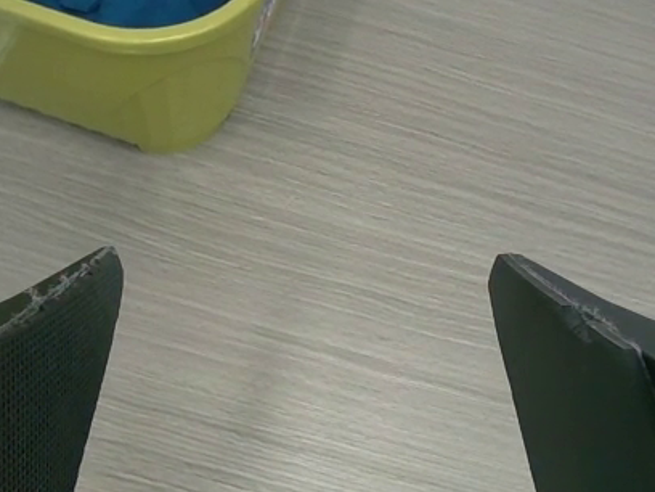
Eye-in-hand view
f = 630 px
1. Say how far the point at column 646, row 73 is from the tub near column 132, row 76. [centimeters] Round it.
46 centimeters
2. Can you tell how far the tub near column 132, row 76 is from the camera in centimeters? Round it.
35 centimeters
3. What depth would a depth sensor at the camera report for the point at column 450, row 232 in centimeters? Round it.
48 centimeters
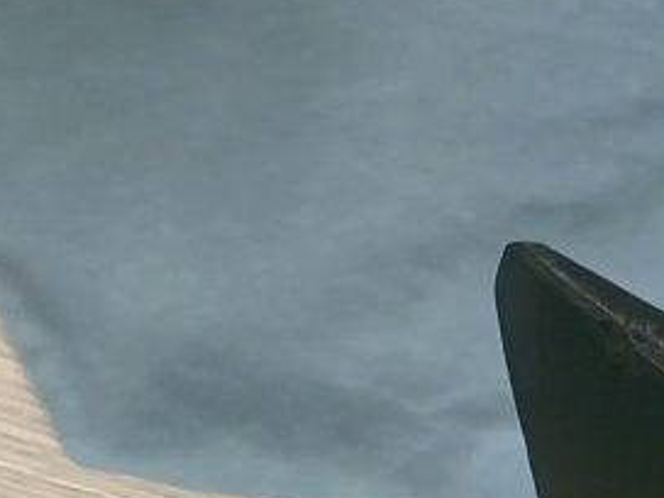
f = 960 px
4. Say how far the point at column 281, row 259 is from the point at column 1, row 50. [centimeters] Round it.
8 centimeters
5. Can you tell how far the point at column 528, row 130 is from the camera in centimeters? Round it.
25 centimeters
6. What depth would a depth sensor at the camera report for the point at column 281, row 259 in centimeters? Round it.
24 centimeters
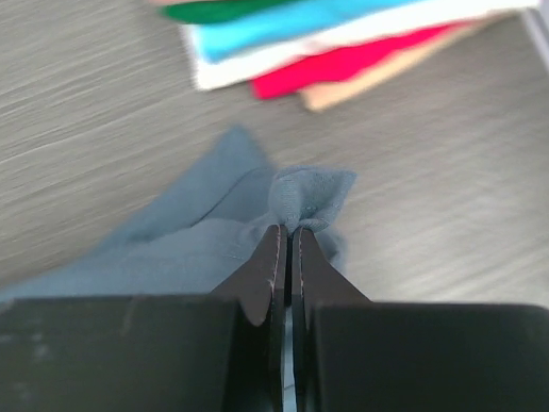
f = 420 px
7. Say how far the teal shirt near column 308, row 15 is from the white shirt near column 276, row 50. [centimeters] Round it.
4 centimeters
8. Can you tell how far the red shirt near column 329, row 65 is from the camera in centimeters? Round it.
29 centimeters
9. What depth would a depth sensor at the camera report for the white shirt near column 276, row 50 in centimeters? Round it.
27 centimeters
